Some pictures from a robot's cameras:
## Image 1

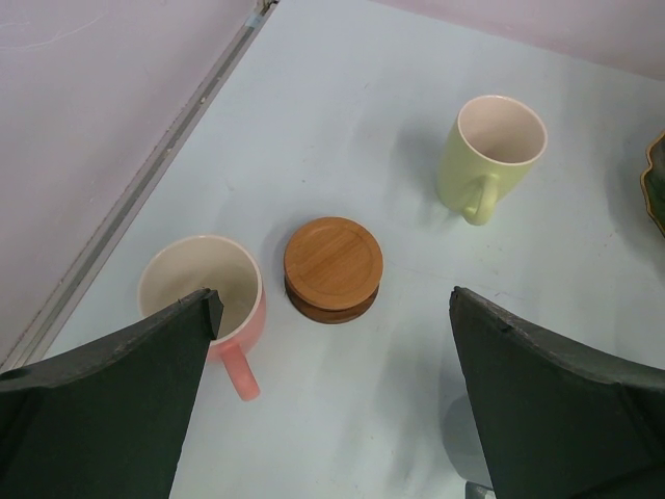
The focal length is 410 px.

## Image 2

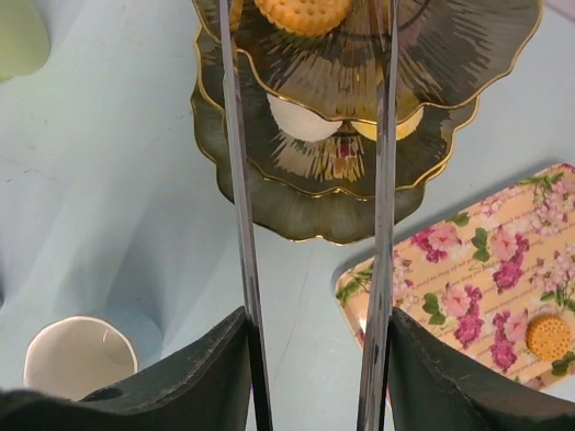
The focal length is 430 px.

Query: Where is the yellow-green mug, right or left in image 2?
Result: left
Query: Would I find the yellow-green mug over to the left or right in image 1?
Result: right
